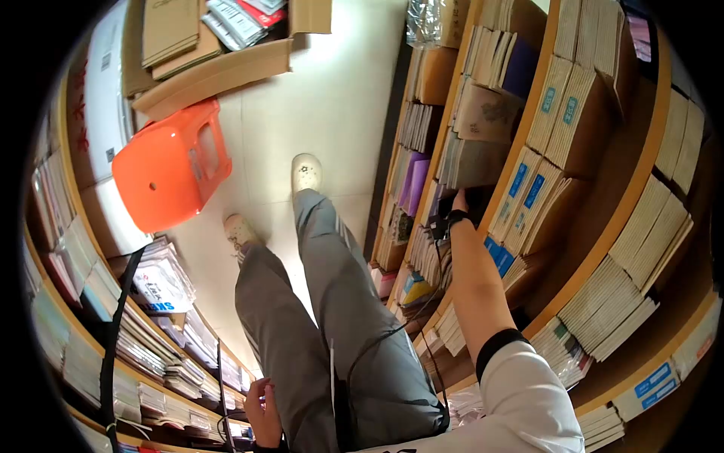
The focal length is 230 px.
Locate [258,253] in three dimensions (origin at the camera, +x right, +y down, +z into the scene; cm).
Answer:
(-40.2, 4.9, 71.1)

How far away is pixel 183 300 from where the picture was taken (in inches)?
24.30

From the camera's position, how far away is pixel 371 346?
40.6 cm

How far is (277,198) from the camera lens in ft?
2.52

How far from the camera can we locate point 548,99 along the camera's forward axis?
244 mm

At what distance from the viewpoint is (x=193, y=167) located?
1.219 feet

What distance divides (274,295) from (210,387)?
76.2 centimetres

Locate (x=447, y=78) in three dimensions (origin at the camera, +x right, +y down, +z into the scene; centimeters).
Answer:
(18.7, -42.6, 48.6)

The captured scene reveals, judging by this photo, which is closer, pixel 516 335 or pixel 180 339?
pixel 516 335

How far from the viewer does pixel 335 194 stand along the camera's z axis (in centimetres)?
86.2

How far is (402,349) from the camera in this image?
0.42 m

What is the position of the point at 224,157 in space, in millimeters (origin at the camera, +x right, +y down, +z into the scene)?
(-449, -237, 539)

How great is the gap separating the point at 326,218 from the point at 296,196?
153 mm

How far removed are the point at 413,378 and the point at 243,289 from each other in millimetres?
534

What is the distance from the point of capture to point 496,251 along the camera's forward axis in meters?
0.44

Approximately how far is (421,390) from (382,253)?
619mm

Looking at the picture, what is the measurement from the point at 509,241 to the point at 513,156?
6.42 inches

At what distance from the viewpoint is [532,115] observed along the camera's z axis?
0.954 feet

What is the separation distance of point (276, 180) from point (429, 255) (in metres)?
0.56
